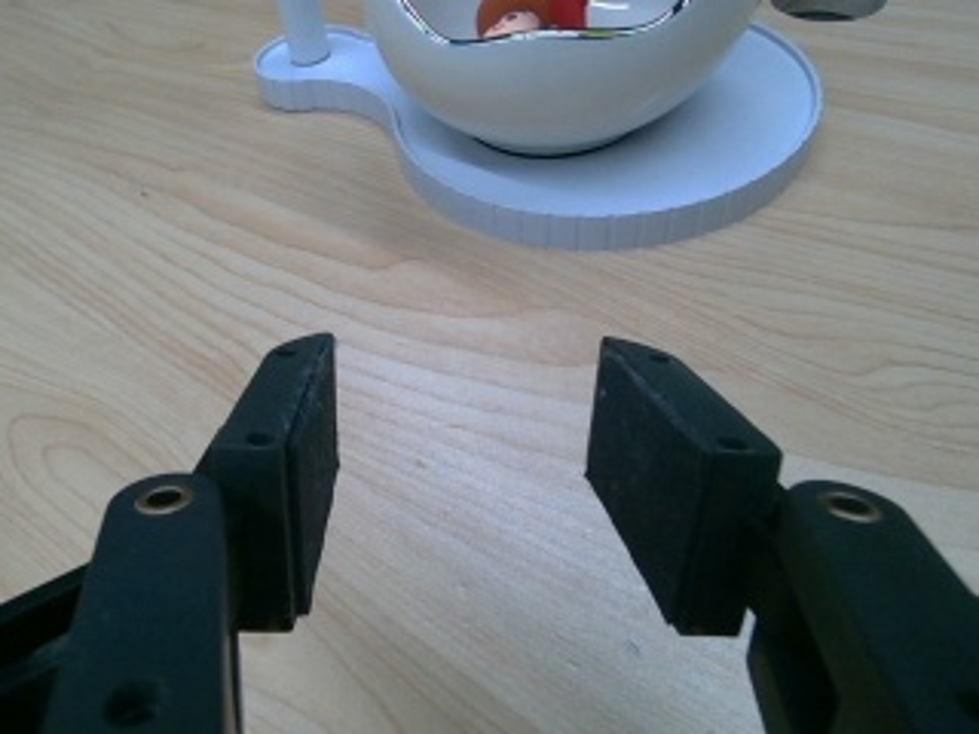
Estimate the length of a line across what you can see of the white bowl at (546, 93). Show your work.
Real size ~ 10.2 cm
Edge pixels: (396, 77), (705, 77)
Size in the image = 705 - 396 = 309 px
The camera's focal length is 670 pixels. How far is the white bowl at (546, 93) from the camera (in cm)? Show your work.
Distance from the camera = focal length * real size / size in the image = 670 * 10.2 / 309 = 22.1 cm
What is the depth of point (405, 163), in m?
0.269
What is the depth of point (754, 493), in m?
0.074
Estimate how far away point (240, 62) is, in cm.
37.0
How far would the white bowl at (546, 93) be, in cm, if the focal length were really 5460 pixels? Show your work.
Distance from the camera = focal length * real size / size in the image = 5460 * 10.2 / 309 = 180.2 cm
